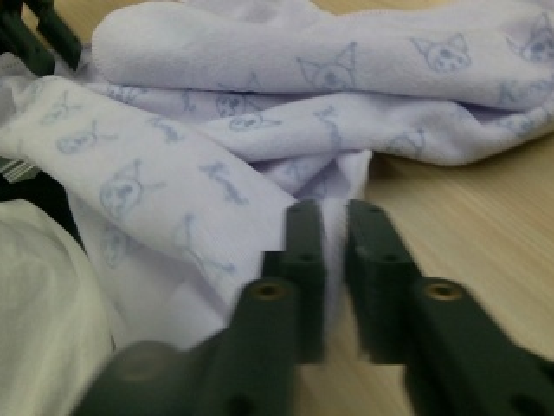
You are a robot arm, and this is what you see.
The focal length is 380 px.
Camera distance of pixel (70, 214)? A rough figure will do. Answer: 32 centimetres
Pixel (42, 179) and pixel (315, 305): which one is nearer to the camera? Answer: Pixel (315, 305)
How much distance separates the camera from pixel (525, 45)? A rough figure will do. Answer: 16 centimetres
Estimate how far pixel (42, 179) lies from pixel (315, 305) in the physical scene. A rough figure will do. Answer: 38 centimetres
